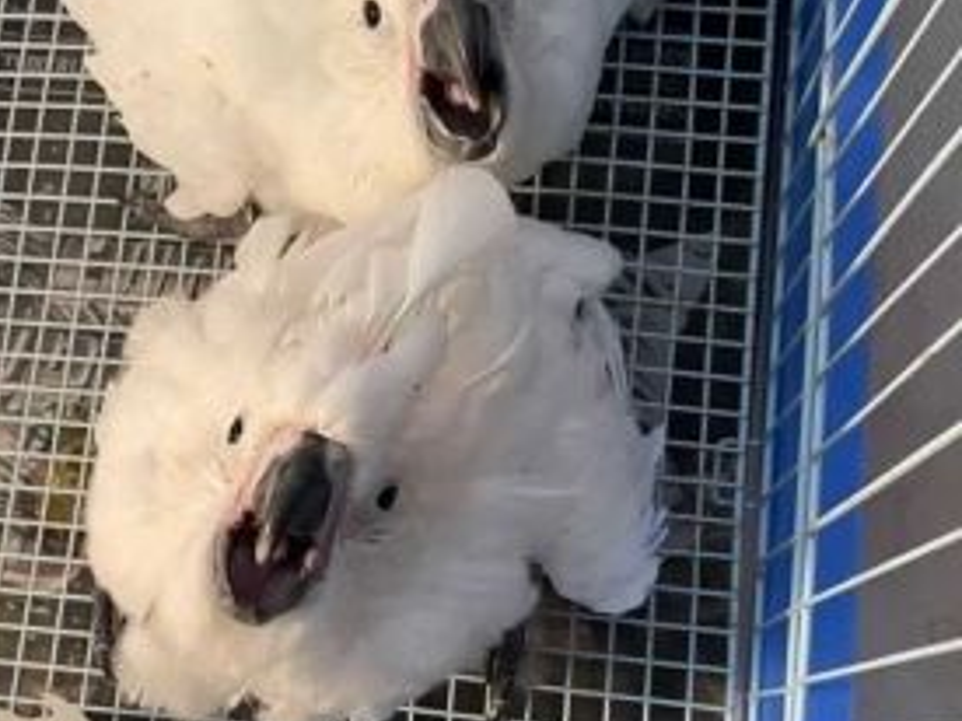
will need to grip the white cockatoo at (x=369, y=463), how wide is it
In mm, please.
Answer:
144 millimeters
